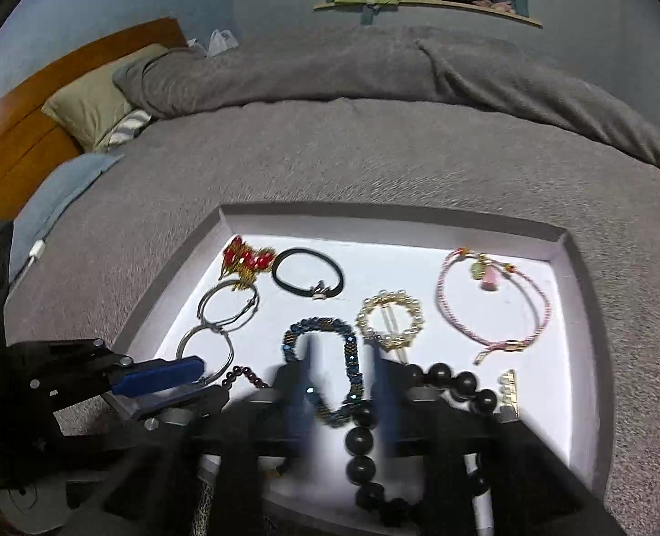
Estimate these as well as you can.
Compute the depth of the surface at [569, 235] in camera coordinates. [centimeters]
=> 14.1 centimeters.
Estimate the distance from the camera to the surface at [166, 414]. [centimeters]
=> 6.6 centimeters.
What's the depth to the surface at [401, 201], in centimeters?
=> 24.4 centimeters.
From where this photo was taken, how far away is the surface at [176, 201], in centimeters?
=> 33.2 centimeters.
